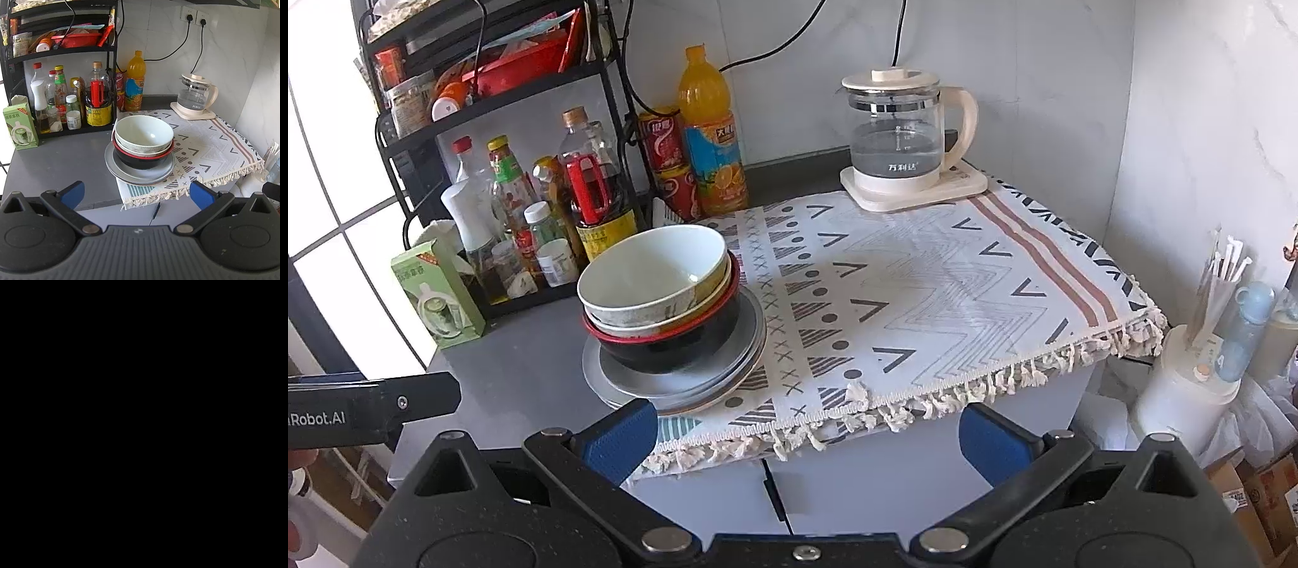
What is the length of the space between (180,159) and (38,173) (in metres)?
0.47

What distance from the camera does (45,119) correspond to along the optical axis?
0.51 m

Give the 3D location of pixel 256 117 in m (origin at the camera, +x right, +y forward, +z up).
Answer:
(0.968, 1.070, 0.193)

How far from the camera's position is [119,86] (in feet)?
2.22

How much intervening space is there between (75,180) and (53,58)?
1.654 feet

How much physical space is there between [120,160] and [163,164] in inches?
4.74

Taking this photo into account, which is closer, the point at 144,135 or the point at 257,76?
the point at 144,135

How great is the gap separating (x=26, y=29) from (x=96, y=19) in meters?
0.29

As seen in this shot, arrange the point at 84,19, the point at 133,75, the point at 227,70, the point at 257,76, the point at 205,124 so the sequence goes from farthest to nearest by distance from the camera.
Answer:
1. the point at 257,76
2. the point at 227,70
3. the point at 205,124
4. the point at 133,75
5. the point at 84,19

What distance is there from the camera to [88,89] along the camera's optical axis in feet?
1.74

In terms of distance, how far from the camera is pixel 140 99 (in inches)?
28.77

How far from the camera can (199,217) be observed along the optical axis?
67 millimetres

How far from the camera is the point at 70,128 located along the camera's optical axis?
57.6cm

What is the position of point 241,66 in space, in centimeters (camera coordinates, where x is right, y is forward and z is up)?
(72.3, 88.8, 52.9)

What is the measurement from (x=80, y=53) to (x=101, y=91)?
0.23m

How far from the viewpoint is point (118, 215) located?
0.45 metres

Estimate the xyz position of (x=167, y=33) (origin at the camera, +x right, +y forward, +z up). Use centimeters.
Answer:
(13.1, 63.5, 50.7)

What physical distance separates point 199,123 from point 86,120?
515 millimetres

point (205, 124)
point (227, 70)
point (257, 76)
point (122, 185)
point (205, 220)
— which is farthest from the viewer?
point (257, 76)

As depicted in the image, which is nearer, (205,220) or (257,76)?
(205,220)

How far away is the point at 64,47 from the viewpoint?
410 millimetres

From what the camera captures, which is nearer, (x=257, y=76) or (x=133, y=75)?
(x=133, y=75)

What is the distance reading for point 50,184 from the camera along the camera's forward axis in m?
0.40
